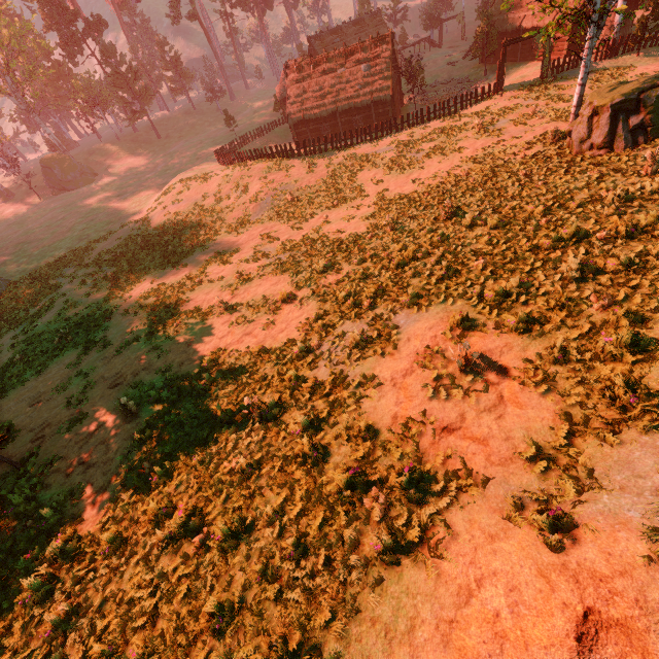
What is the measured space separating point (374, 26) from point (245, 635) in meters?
69.8

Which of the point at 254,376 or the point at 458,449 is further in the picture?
the point at 254,376

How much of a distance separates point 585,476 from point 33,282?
37.3m

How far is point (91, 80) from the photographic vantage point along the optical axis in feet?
174

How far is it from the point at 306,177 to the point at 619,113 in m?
19.8

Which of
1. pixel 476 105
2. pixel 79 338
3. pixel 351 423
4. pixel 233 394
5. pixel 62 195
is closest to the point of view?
pixel 351 423

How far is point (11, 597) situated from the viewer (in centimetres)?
732

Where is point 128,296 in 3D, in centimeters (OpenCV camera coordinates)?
(-1256, -209, 2056)

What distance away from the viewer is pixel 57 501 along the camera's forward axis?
9.43m

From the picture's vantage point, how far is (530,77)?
3094cm

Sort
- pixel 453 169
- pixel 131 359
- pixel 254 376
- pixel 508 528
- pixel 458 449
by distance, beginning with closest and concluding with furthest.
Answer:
pixel 508 528 < pixel 458 449 < pixel 254 376 < pixel 131 359 < pixel 453 169

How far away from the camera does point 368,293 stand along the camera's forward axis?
11.7m

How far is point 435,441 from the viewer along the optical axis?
20.7 ft

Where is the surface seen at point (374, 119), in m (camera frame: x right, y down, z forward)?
(5.04, -23.59, 37.09)

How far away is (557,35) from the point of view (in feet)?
112

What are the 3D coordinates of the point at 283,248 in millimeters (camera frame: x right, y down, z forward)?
(-2686, -4738, 19312)

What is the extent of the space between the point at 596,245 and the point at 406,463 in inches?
313

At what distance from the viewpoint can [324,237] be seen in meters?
19.1

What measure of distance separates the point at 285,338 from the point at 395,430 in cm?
654

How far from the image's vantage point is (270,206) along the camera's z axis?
83.1 feet

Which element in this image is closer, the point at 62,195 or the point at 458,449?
the point at 458,449

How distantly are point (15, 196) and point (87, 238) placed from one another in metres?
38.4

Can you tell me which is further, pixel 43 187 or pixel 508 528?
pixel 43 187
